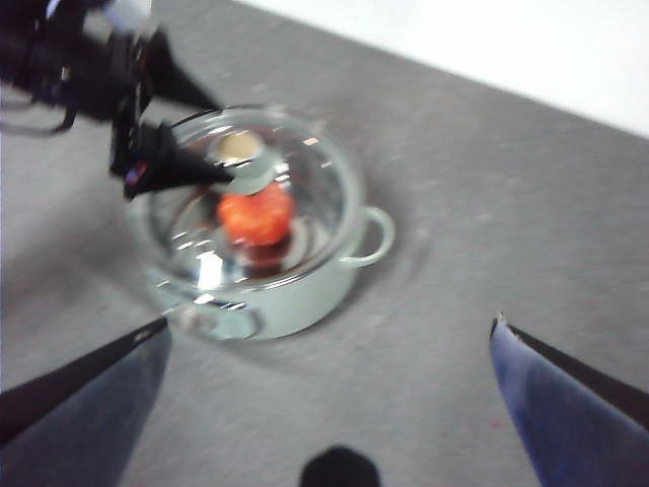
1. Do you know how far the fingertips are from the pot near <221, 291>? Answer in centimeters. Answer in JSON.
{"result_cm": 28.9}
